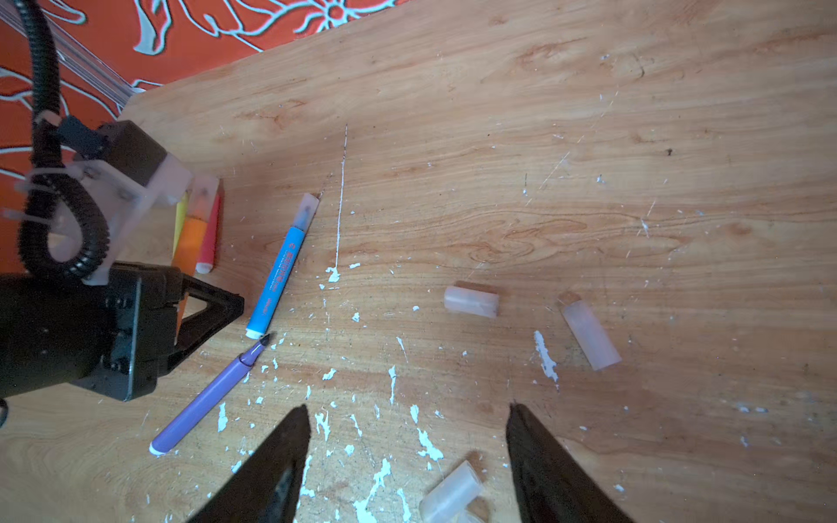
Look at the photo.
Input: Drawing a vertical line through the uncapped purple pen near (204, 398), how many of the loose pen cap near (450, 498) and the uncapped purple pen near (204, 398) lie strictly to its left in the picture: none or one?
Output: none
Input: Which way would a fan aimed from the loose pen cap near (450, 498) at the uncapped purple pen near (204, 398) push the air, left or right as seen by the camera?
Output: left
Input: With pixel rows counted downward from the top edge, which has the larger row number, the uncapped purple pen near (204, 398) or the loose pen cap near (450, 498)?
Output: the loose pen cap
